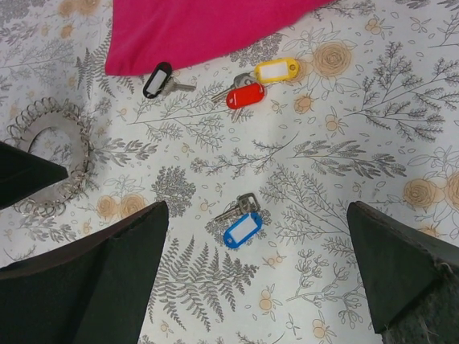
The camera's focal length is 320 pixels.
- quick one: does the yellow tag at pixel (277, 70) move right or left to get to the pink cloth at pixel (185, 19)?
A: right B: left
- B: left
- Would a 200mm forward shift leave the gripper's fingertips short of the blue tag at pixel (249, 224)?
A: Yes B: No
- B: No
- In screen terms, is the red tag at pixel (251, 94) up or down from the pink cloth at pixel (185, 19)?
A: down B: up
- A: down
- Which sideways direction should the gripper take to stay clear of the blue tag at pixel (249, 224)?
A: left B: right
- B: right
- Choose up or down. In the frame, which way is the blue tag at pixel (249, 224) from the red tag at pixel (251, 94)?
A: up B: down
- B: down
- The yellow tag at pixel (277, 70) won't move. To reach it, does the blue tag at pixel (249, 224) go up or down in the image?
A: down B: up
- B: up
